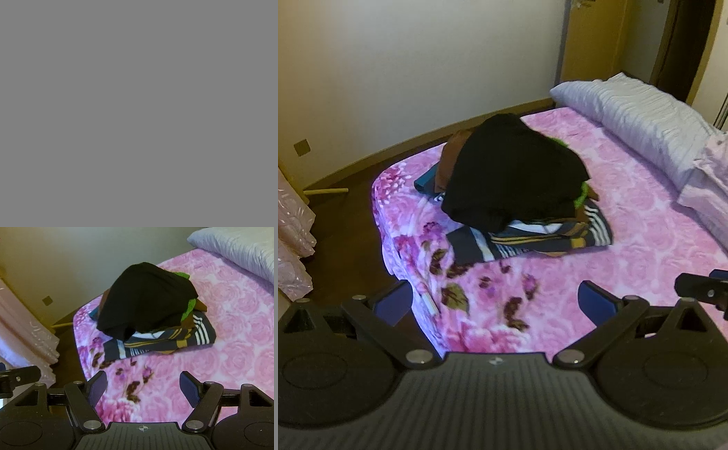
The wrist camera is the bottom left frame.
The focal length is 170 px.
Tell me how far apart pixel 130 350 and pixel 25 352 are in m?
0.917

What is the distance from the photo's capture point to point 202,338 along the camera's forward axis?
47.1 cm

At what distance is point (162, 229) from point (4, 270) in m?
1.565

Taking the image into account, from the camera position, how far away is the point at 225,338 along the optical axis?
18.60 inches

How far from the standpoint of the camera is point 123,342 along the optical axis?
22.65 inches

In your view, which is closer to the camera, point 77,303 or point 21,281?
point 21,281

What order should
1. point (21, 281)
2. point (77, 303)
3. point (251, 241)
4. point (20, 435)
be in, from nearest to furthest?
point (20, 435)
point (251, 241)
point (21, 281)
point (77, 303)

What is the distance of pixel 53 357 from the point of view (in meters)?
1.400

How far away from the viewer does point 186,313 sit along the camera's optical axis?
0.521m

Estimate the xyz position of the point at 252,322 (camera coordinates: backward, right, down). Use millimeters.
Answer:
(-475, 377, -46)

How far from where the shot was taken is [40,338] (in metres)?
1.299

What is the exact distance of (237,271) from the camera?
63.3 cm

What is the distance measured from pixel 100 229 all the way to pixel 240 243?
1.189 meters

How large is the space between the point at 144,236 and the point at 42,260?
99.2 cm

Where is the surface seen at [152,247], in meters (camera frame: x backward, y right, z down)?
(-1.582, 0.153, -0.923)

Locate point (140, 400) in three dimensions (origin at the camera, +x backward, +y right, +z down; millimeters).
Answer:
(-434, 10, 163)

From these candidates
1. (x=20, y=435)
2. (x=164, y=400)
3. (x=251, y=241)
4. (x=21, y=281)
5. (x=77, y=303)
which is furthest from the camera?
(x=77, y=303)

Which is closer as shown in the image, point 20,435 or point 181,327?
point 20,435

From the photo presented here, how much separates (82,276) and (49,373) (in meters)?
0.949

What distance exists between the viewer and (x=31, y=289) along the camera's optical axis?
1.399m

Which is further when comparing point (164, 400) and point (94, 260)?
point (94, 260)

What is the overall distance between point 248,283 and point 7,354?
1361 mm

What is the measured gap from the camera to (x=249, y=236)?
0.576 metres
